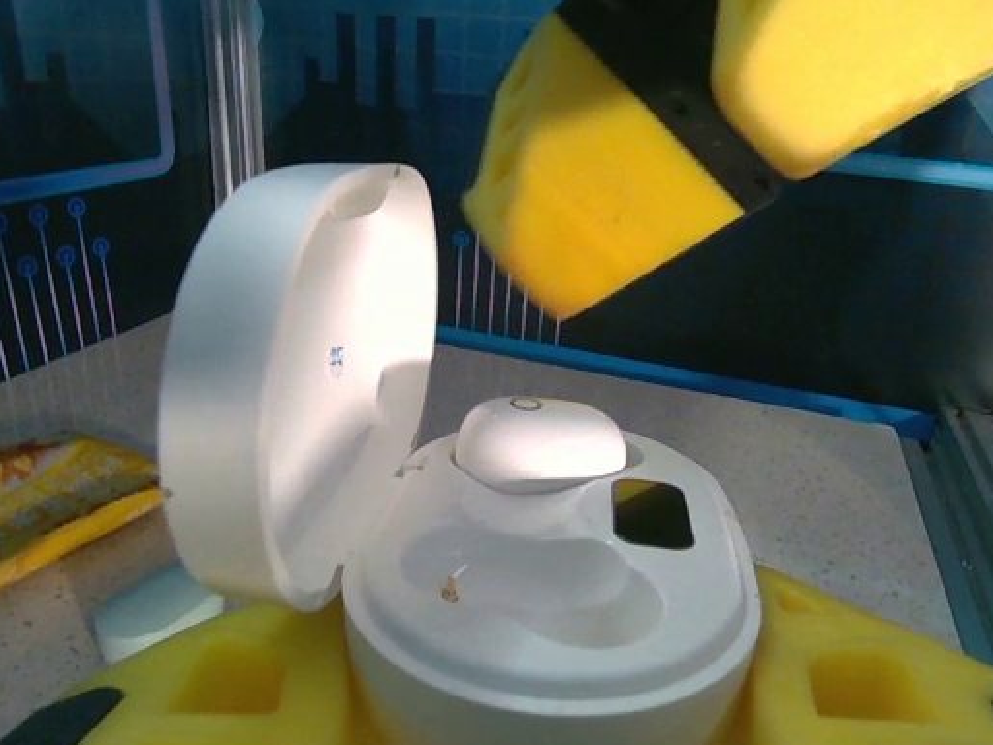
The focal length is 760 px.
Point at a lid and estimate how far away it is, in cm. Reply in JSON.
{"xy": [322, 387], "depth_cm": 8.2}
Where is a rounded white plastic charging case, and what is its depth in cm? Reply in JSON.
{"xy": [551, 600], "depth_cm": 6.5}
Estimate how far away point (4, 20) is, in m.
0.565
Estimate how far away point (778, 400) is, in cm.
70.8
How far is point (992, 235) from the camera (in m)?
0.627
